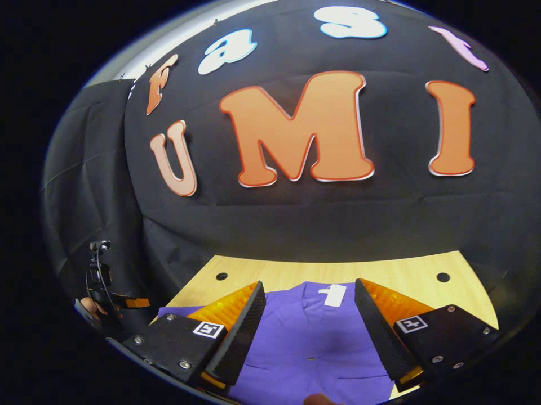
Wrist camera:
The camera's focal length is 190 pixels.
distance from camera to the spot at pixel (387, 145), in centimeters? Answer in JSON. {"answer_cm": 31.9}
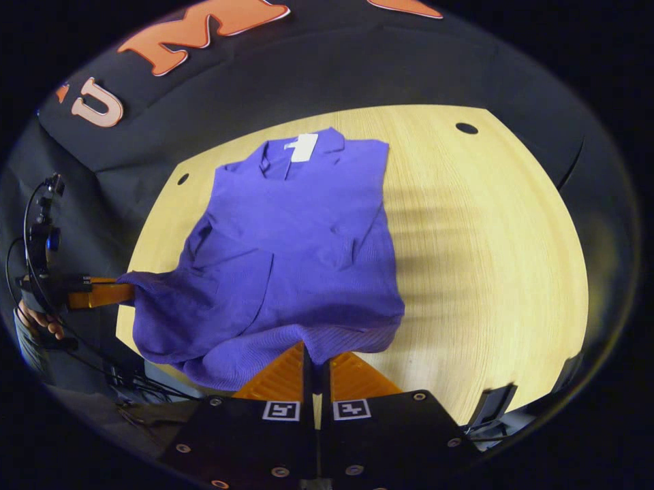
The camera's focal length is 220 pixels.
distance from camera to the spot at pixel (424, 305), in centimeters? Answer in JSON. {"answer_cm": 23.0}
